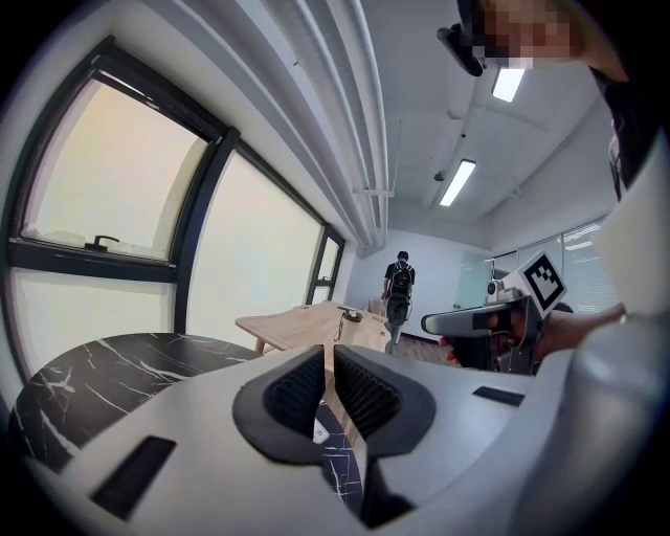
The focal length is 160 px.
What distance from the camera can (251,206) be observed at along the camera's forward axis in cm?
108.3

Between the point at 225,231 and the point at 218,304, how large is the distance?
0.51 metres

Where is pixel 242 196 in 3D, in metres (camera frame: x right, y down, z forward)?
(-0.639, -0.510, 0.980)

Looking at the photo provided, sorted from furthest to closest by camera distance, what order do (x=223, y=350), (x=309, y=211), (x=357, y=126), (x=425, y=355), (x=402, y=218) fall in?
(x=402, y=218), (x=425, y=355), (x=309, y=211), (x=357, y=126), (x=223, y=350)

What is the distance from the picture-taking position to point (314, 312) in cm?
124.6

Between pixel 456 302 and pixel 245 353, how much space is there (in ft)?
13.27

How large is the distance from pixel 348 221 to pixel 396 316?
1.56 meters

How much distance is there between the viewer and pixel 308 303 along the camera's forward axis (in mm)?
2140

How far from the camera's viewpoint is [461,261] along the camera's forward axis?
310.1 centimetres

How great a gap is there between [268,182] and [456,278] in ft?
13.15

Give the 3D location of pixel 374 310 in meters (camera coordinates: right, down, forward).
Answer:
(0.804, 0.818, 2.923)

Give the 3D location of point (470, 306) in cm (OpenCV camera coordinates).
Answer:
(316.5, 88.0, 289.4)

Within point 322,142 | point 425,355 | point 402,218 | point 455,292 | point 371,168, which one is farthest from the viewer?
point 402,218

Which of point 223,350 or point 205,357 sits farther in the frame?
point 223,350

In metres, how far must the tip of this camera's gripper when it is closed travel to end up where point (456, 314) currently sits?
0.14

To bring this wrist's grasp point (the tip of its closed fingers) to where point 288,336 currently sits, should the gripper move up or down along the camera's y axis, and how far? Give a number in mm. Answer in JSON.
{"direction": "down", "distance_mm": 276}

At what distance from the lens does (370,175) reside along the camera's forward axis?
1.30 meters

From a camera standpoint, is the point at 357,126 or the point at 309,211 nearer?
the point at 357,126

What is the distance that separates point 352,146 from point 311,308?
1.32 metres

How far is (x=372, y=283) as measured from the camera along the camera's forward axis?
3.61 meters

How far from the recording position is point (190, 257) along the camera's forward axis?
0.66m

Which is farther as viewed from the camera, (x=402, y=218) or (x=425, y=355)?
(x=402, y=218)

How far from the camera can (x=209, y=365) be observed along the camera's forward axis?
37.1 cm

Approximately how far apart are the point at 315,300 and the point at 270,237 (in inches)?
56.75

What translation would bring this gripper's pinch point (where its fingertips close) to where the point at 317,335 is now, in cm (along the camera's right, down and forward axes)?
(-8.7, 31.3, 70.3)

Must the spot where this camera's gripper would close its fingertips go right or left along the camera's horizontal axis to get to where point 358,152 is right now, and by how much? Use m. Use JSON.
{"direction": "right", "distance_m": 0.186}

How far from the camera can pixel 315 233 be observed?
2.08 metres
